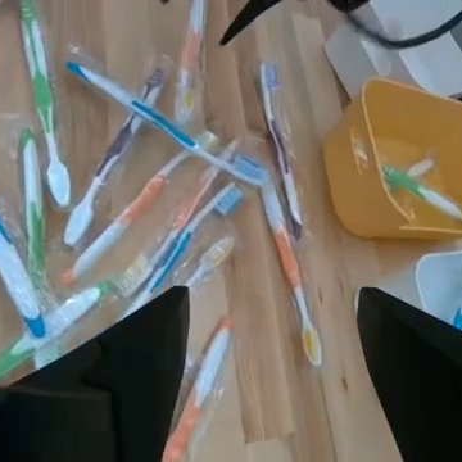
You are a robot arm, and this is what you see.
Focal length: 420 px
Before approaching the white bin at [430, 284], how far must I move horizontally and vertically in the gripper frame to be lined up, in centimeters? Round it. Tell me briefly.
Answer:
You'd move 19 cm to the right and 15 cm down.
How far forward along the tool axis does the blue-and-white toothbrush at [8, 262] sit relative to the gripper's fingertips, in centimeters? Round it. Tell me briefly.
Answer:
Looks like 13 cm.
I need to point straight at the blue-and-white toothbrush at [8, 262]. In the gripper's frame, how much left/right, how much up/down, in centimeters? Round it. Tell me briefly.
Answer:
It's 15 cm to the left and 5 cm down.
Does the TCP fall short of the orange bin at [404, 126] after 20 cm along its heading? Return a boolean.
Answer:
True
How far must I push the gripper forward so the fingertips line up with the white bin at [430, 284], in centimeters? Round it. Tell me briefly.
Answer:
29 cm ahead.
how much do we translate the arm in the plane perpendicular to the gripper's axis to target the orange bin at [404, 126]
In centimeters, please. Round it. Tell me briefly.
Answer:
I'd say 18 cm to the right and 0 cm up.
